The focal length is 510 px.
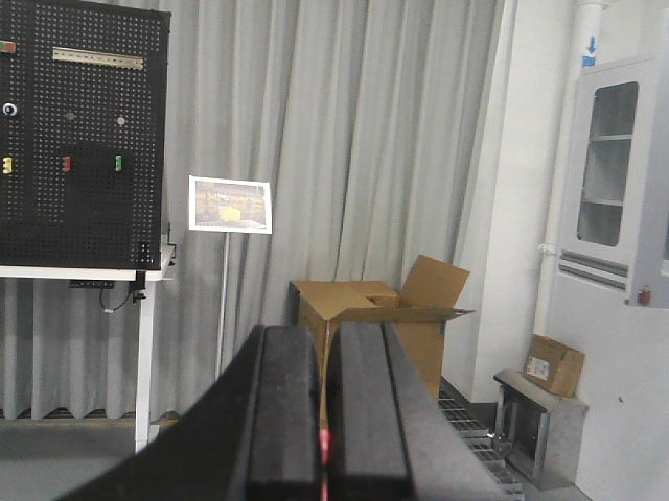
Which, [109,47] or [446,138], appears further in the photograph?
[446,138]

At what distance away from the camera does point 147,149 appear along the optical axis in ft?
5.208

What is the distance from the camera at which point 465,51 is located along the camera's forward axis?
2454mm

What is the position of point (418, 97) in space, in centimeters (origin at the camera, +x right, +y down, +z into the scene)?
(46.1, -62.1, 246.2)

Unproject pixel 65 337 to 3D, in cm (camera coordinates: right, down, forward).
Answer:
(-110.8, 47.6, 225.5)

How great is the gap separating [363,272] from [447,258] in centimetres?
42.4

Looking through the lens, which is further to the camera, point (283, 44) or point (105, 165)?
point (283, 44)

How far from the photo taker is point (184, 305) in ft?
7.681

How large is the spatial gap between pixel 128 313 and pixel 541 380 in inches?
71.40

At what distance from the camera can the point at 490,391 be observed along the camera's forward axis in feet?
8.606

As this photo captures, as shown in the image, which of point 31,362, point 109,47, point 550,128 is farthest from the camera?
point 550,128

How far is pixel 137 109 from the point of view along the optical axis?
5.148 feet

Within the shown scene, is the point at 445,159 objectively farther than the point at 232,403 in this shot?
Yes

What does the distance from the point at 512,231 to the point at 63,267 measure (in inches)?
77.28

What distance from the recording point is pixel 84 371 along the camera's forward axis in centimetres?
227.7

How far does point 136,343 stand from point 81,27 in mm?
1369

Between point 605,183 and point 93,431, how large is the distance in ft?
7.787

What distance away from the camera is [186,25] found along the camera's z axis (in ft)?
7.243

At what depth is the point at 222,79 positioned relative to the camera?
2.262 m

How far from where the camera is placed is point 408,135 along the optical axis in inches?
98.98

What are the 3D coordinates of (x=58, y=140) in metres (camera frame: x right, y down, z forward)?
(-0.775, -0.258, 1.533)

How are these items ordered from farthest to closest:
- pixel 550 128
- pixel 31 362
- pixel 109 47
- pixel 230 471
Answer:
pixel 550 128, pixel 31 362, pixel 109 47, pixel 230 471

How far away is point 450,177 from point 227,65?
3.792ft
